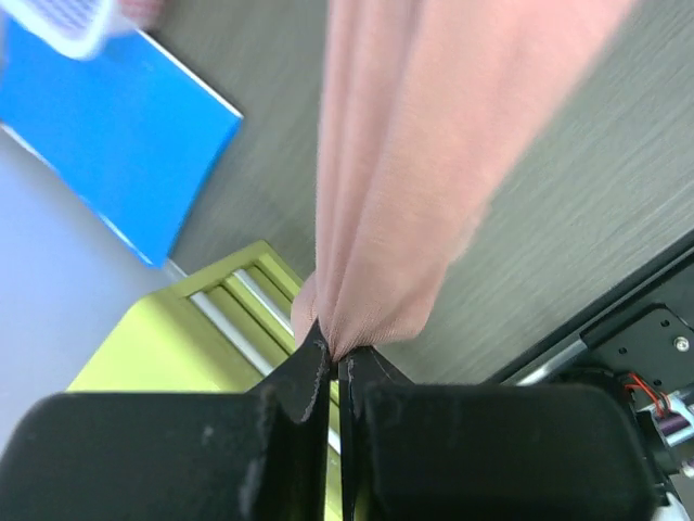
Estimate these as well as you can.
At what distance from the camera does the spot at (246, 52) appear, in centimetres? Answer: Maybe 41.3 centimetres.
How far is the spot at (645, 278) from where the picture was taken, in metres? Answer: About 0.354 metres.
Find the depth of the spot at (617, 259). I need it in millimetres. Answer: That's 356 millimetres.
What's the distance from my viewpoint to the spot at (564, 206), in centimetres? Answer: It's roughly 35.8 centimetres from the lens.
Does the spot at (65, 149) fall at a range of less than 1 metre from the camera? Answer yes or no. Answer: yes
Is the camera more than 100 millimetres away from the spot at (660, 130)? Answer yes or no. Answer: yes
